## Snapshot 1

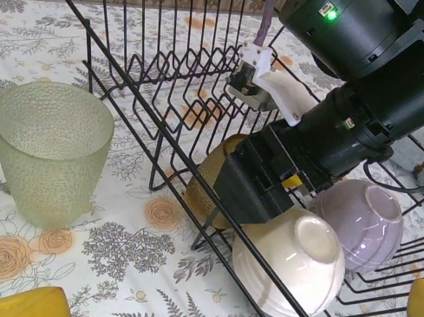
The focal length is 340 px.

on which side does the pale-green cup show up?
left
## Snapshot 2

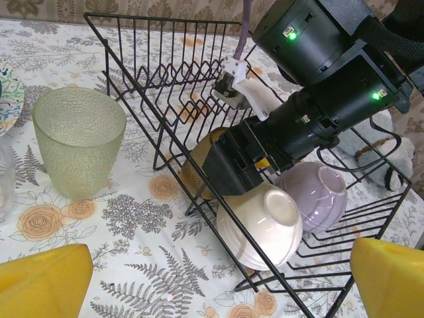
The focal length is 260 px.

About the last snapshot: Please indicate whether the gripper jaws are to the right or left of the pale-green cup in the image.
right
